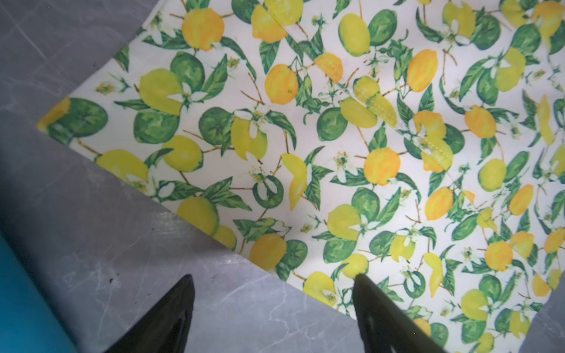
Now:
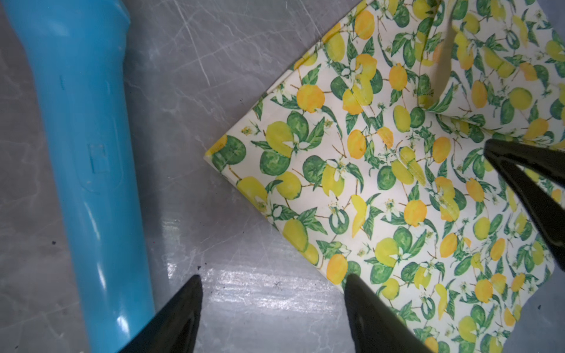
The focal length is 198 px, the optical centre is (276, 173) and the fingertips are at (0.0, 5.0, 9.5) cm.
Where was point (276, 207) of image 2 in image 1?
[165, 185]
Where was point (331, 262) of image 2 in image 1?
[258, 245]
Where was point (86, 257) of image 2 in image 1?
out of view
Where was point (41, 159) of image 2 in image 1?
out of view
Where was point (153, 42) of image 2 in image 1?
out of view
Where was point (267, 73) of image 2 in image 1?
[120, 15]
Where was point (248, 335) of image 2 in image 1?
[195, 336]
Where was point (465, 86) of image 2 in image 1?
out of view
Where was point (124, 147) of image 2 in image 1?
out of view
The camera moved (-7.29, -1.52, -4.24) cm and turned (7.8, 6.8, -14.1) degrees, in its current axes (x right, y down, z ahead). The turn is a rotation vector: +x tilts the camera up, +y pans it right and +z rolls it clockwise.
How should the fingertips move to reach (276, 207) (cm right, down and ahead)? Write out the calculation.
In image 1: (165, 185)
Lens distortion: small
Corrected for the turn = (165, 185) rotated by (-7.8, -6.8, 14.1) degrees = (128, 181)
Shift in x = 128 − 276 = -148 px
Pixels from centre = 128 − 276 = -148 px
Depth = (focal length × move right − pixels from centre × move ahead) ÷ shift = (198 × (-7.29) − (-148) × (-4.24)) ÷ (-148) = (-1443.42 − 627.52) ÷ (-148) = -2070.94 ÷ (-148) = 14.0 cm
Right of the camera = (x − centre x) × depth ÷ focal length = (276 − 276) × 14.0 ÷ 198 = 0.0 cm
Down from the camera = (y − centre y) × depth ÷ focal length = (207 − 173) × 14.0 ÷ 198 = 2.4 cm
Offset = (right, down, depth) − fingertips = (0.0, 2.4, 14.0) − (0.0, 5.0, 9.5) = (0.0, -2.6, 4.5) cm
Would the fingertips close on that exact spot? no
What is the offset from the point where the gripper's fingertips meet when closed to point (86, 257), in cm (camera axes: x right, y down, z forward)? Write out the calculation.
In image 1: out of view, so can't triangulate
Depth ≈ 10.0 cm
Right of the camera ≈ -9.6 cm
Down from the camera ≈ 4.0 cm
Offset = (right, down, depth) − fingertips = (-9.6, 4.0, 10.0) − (0.0, 5.0, 9.5) = (-9.6, -1.0, 0.5) cm
Would the fingertips close on that exact spot? no
